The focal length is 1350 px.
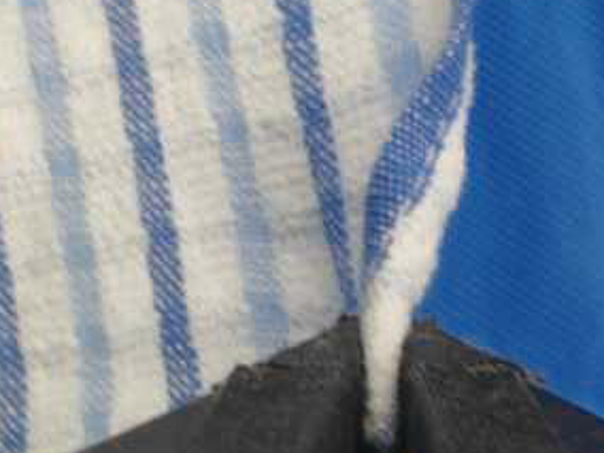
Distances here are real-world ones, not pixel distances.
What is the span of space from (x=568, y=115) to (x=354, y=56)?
33mm

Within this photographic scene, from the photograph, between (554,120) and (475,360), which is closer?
(475,360)

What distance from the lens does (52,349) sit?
19.2 cm

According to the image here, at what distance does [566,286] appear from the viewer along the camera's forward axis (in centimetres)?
19.4

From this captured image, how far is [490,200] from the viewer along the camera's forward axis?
19.7 cm

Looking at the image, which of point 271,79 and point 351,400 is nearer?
point 351,400

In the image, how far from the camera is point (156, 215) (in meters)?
0.194

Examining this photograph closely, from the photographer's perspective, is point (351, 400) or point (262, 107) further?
point (262, 107)

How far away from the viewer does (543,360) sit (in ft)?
0.630

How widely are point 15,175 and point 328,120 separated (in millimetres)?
46

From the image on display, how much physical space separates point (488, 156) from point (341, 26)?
0.028 metres

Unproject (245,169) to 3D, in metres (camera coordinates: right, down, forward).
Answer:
(-0.008, -0.008, 0.195)

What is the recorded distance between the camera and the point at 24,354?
192 mm

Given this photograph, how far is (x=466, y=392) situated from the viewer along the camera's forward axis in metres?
0.126

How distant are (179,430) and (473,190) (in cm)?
9.2

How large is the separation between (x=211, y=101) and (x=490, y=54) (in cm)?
4.2

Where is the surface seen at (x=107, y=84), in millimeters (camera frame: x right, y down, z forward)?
(-28, -21, 199)

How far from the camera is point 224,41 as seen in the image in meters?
0.199

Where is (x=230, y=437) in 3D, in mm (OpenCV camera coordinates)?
(-6, 18, 115)

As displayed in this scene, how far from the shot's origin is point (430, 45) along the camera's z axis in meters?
0.196
